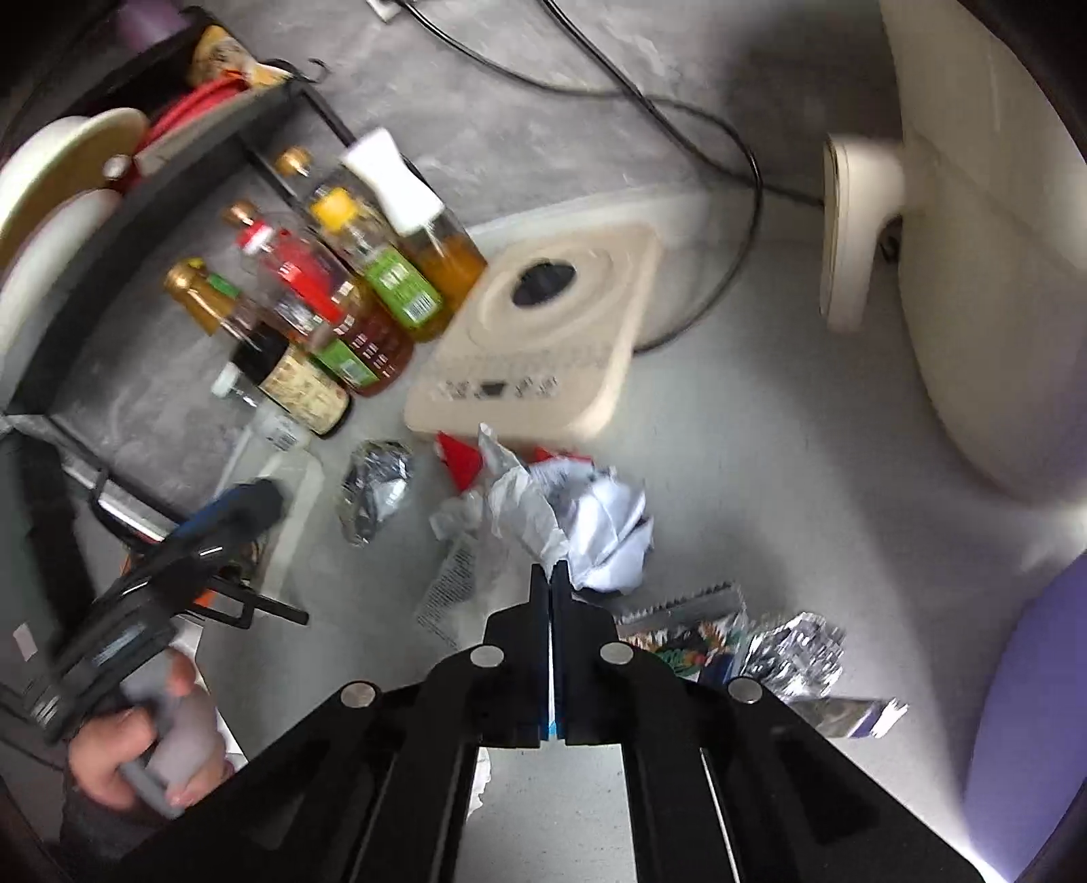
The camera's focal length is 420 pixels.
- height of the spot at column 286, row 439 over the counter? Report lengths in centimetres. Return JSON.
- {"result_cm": 3}
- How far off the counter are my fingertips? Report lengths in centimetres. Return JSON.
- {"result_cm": 8}
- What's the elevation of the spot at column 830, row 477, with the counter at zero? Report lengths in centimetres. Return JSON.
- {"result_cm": 0}
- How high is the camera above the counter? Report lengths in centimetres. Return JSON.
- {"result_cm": 20}
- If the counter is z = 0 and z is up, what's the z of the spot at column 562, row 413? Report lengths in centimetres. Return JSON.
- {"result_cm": 3}
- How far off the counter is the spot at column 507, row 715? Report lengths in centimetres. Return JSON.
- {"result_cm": 12}
